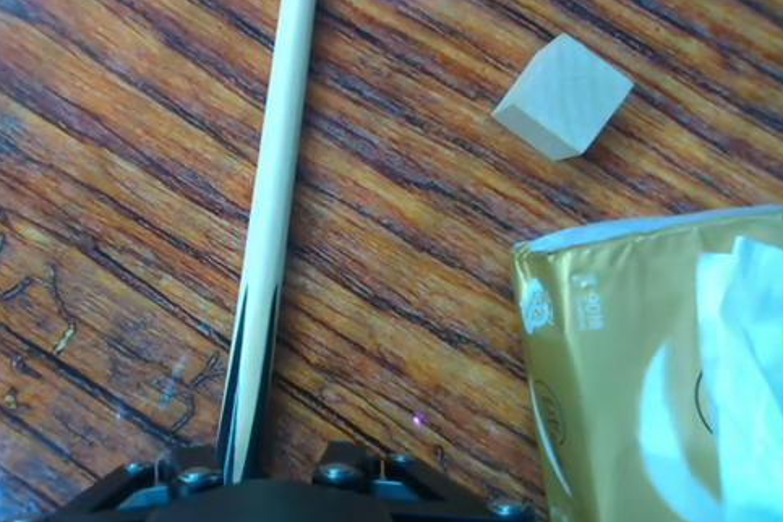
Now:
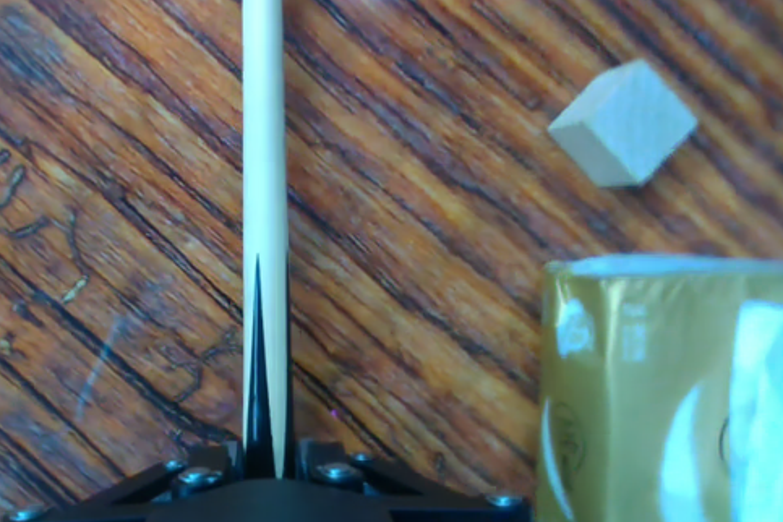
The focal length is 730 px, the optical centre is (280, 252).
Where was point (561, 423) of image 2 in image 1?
[543, 401]
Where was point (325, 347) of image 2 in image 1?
[306, 359]
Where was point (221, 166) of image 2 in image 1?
[181, 203]
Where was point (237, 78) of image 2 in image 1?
[183, 119]
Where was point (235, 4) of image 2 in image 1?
[171, 51]
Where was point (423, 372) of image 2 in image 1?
[408, 368]
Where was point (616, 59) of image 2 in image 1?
[552, 34]
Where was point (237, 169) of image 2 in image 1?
[196, 203]
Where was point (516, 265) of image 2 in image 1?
[483, 251]
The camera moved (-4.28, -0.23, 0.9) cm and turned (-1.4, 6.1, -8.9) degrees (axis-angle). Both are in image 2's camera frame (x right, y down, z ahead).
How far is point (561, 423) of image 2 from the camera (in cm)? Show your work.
Match in image 1: (543, 401)
Lens distortion: small
With the camera's turn undone = (543, 401) rotated by (1.4, -6.1, 8.9) degrees = (434, 410)
Disparity in x = 434 - 561 = -127 px
Pixels from centre = 434 - 280 = 154 px
Depth = (focal length × move right - pixels from centre × move ahead) / disparity = (730 × (-4.28) - 154 × 0.9) / (-127) = (-3124.4 - 138.6) / (-127) = -3263 / (-127) = 25.7 cm
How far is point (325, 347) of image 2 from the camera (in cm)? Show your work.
Match in image 1: (306, 359)
Lens distortion: small
With the camera's turn undone = (306, 359) rotated by (1.4, -6.1, 8.9) degrees = (213, 338)
Disparity in x = 213 - 325 = -112 px
Pixels from centre = 213 - 280 = -67 px
Depth = (focal length × move right - pixels from centre × move ahead) / disparity = (730 × (-4.28) - (-67) × 0.9) / (-112) = (-3124.4 - (-60.3)) / (-112) = -3064.1 / (-112) = 27.4 cm
